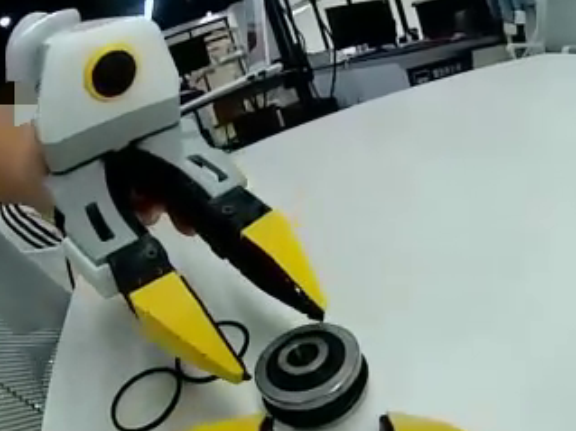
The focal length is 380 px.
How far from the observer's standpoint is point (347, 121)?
59.5cm

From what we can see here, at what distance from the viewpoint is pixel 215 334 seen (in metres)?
0.13

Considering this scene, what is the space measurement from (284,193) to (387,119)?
0.24 m

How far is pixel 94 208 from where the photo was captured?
158 mm

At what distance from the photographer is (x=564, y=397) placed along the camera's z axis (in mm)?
93

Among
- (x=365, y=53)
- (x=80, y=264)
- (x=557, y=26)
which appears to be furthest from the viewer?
(x=365, y=53)

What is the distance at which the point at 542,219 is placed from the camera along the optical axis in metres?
0.19

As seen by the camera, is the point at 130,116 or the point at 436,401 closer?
the point at 436,401

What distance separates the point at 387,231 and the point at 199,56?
147.59 inches

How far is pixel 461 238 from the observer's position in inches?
8.03

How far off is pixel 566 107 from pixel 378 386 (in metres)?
0.44

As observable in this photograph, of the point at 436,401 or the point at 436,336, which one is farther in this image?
the point at 436,336

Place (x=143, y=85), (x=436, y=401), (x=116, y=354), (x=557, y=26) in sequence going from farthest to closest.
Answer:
(x=557, y=26) > (x=116, y=354) > (x=143, y=85) > (x=436, y=401)

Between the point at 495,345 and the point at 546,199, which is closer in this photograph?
the point at 495,345

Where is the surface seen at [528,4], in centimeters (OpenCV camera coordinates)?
(137.2, -127.2, 165.6)

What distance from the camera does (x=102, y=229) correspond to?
0.15 meters

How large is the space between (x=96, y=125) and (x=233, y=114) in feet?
12.31

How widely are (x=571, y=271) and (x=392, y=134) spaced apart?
33.1 cm

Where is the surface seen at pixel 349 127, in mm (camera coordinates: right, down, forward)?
(90, -132, 554)

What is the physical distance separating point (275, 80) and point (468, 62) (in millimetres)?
1754

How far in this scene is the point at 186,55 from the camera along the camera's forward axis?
11.349ft

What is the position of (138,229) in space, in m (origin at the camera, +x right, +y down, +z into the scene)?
(-0.064, 0.006, 0.155)

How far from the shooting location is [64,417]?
6.45 inches
